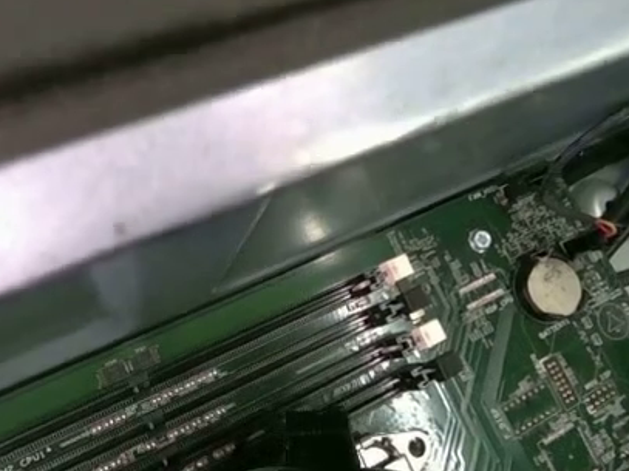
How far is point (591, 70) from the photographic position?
0.05m

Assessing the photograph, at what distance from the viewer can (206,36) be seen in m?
0.04

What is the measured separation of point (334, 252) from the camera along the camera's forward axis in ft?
0.63

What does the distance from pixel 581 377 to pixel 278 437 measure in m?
0.10

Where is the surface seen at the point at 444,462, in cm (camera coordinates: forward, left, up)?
(18.7, -3.8, -6.7)

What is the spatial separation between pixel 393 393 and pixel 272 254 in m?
0.06

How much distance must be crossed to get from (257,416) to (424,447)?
0.168 ft

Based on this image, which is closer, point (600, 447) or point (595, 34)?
point (595, 34)

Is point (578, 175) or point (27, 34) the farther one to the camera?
point (578, 175)

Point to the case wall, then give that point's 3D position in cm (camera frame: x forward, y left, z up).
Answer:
[255, 176], at (3.6, 0.3, 0.3)

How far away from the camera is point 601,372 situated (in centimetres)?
21.0

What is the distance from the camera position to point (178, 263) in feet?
0.36

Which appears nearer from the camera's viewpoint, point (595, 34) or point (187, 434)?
point (595, 34)

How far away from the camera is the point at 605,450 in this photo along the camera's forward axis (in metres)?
0.20

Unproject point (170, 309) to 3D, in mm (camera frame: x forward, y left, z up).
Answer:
(164, 39, -20)

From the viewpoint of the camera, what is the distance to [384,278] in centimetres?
18.1

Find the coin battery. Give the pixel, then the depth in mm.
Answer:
(546, 281), 206 mm

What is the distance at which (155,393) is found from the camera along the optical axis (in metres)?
0.17
